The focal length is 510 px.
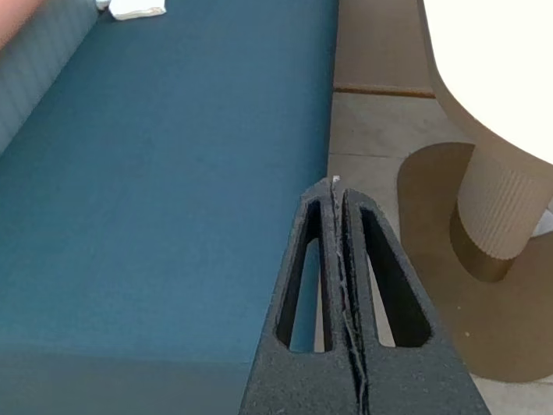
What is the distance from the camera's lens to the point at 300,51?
40.16 inches

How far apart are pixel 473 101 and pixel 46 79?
82.3 centimetres

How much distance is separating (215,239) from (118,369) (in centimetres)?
20.3

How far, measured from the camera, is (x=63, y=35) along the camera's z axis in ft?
3.376

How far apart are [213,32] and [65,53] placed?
29.7cm

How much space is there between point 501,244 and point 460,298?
16.9 cm

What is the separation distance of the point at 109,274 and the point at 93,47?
588 millimetres

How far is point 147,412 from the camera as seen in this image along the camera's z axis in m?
0.721

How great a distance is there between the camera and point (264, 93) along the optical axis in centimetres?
92.3

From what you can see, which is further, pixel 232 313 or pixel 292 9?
pixel 292 9

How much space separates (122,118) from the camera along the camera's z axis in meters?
0.885

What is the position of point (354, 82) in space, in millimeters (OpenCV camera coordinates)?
(279, -442, 1813)

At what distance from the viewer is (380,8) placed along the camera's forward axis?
1.594 meters

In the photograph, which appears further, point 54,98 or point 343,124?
point 343,124

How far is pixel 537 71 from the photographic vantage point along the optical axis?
0.442 meters

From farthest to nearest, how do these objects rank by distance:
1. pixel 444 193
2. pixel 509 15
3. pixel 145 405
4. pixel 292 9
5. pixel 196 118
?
pixel 444 193
pixel 292 9
pixel 196 118
pixel 145 405
pixel 509 15

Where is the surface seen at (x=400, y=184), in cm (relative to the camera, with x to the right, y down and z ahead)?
(36.7, -6.8, 150.3)

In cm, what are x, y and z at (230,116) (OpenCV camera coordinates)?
(-7.6, -15.5, 88.1)

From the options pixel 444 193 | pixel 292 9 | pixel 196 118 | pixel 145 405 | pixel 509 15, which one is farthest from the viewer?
pixel 444 193

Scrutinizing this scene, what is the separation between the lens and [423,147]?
5.356 ft

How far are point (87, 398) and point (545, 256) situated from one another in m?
1.144

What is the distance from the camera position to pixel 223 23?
1.108 metres
